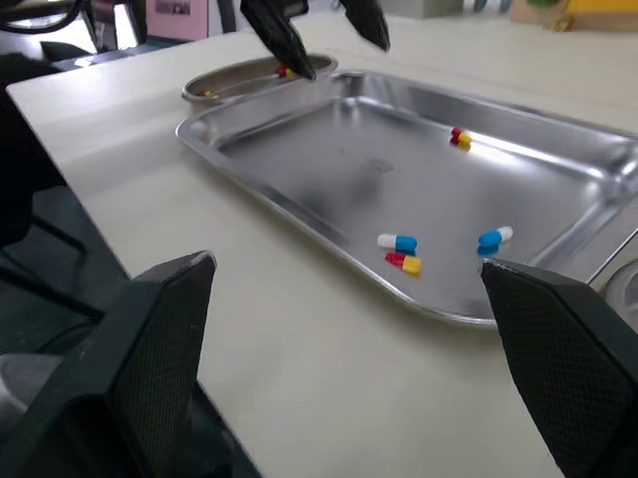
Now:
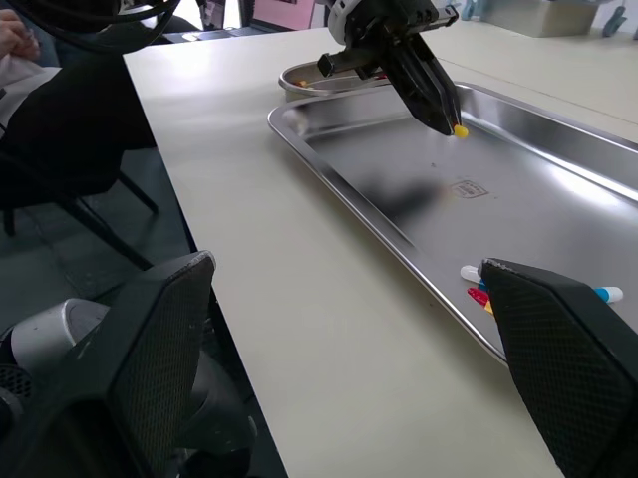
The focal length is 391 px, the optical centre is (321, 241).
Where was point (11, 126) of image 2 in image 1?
out of view
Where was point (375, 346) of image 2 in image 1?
[312, 325]
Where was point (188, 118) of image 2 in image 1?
[95, 146]
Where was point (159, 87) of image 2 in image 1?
[57, 117]
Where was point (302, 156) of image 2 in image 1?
[217, 166]
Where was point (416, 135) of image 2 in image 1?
[322, 126]
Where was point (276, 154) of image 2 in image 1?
[192, 167]
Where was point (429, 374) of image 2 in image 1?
[364, 339]
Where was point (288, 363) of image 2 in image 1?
[234, 360]
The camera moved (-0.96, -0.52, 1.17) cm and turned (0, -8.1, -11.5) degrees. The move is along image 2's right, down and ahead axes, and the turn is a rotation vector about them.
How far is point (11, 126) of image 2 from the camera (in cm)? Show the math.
Same point in image 1: out of view, so can't triangulate
Depth ≈ 85.1 cm
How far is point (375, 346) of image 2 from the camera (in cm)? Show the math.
Same point in image 1: (312, 325)
Lens distortion: small
Without the rotation = (312, 325) rotated by (0, 8.1, 11.5) degrees = (350, 327)
Shift in x = 350 - 375 = -25 px
Pixels from centre = 350 - 321 = 29 px
Depth = (focal length * move right - pixels from centre * move ahead) / shift = (391 * (-0.96) - 29 * 1.17) / (-25) = (-375.36 - 33.93) / (-25) = -409.29 / (-25) = 16.4 cm
